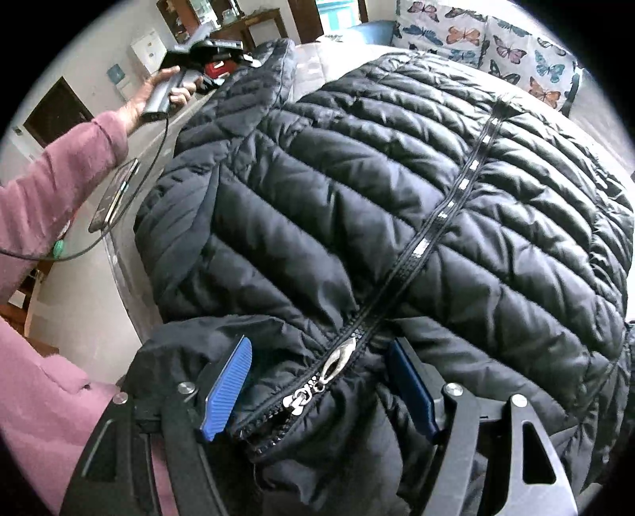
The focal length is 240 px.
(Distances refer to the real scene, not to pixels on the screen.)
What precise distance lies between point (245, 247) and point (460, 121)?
22.5 centimetres

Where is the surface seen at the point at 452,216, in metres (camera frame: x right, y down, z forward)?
(0.087, -0.038, 0.139)

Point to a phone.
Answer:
(115, 195)

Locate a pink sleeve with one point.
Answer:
[60, 167]

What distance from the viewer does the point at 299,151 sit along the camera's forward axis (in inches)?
6.61

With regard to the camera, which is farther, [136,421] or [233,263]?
[233,263]

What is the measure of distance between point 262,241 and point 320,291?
48 mm

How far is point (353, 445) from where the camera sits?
99 millimetres

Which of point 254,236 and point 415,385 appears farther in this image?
point 254,236

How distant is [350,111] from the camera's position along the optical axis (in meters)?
0.191

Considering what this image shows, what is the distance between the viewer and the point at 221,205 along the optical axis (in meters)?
0.159

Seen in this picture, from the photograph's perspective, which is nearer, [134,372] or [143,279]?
[134,372]

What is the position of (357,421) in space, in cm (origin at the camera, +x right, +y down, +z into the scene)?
(1.9, 7.5, 10.8)

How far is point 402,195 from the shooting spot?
0.143m

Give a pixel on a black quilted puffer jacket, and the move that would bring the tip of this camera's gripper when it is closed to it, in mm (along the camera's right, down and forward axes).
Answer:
(397, 191), offset (48, -89, 15)

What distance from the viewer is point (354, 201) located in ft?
0.478

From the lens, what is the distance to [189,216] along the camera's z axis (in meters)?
0.157

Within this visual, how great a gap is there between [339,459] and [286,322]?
81 millimetres

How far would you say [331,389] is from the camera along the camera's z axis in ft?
0.393

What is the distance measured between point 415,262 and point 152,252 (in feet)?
0.598
